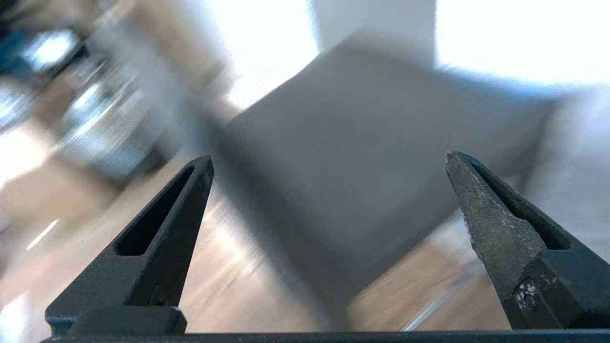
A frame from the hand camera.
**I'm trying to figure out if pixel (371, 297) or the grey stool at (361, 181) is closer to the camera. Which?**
the grey stool at (361, 181)

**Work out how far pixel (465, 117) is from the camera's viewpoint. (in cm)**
about 40.7 cm

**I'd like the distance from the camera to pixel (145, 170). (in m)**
about 1.429 m

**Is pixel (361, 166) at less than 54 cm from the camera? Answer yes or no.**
yes

